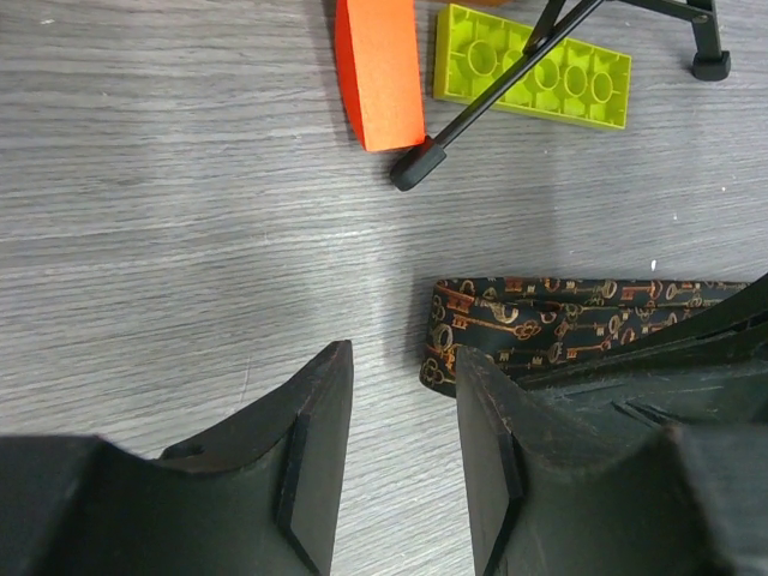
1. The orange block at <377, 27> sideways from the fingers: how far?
left 0.007 m
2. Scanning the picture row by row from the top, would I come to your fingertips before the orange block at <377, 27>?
no
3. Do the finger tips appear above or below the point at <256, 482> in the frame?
above
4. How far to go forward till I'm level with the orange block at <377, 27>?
approximately 0.092 m
